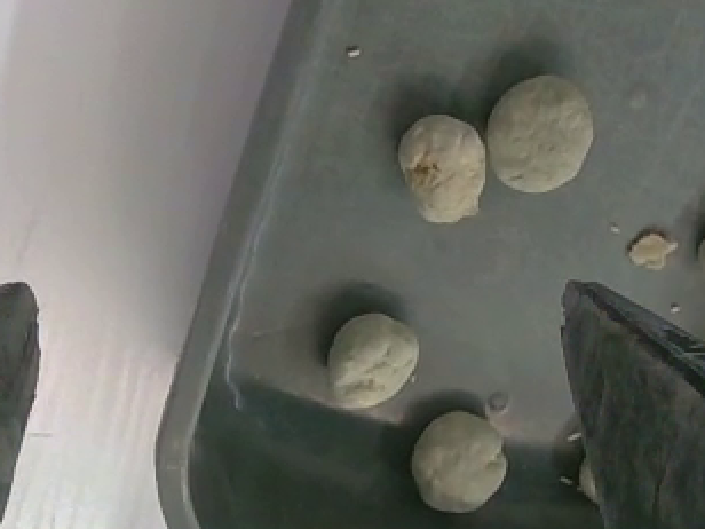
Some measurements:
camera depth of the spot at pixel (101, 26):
9.7 in.
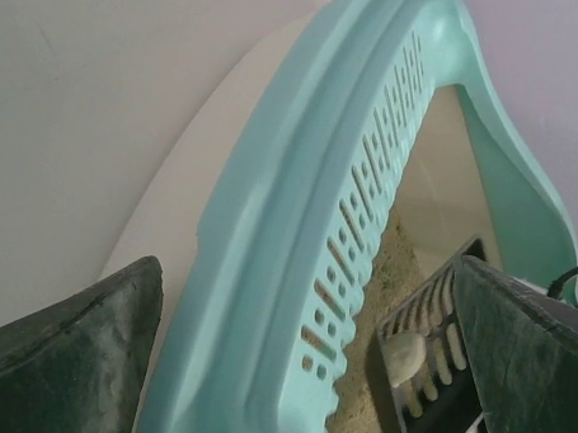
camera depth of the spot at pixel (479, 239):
17.5 in.
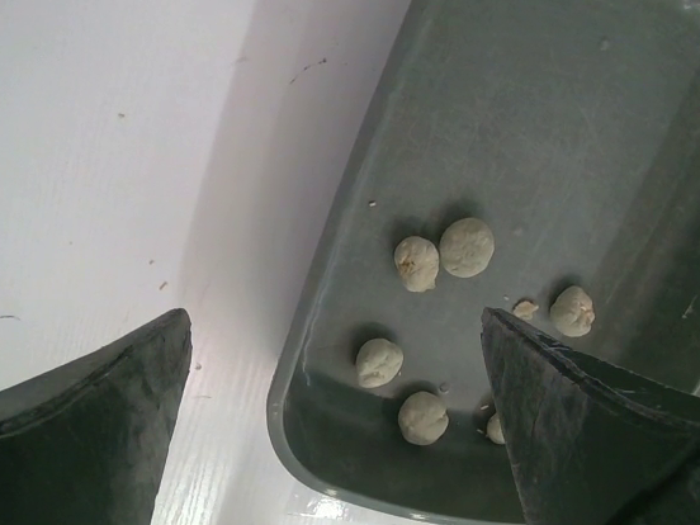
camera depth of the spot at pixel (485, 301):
12.9 in.
